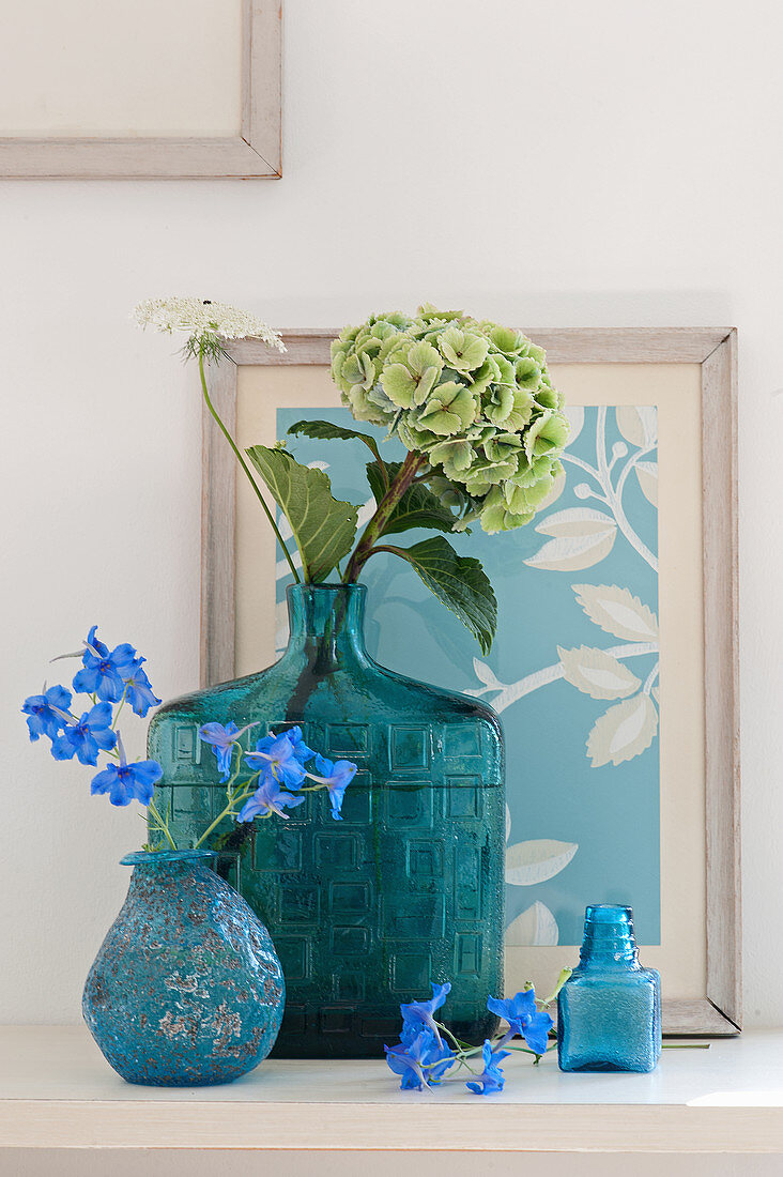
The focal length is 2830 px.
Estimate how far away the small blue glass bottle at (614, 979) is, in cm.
178.1
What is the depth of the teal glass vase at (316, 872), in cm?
183.1
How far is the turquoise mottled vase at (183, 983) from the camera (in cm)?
172.3
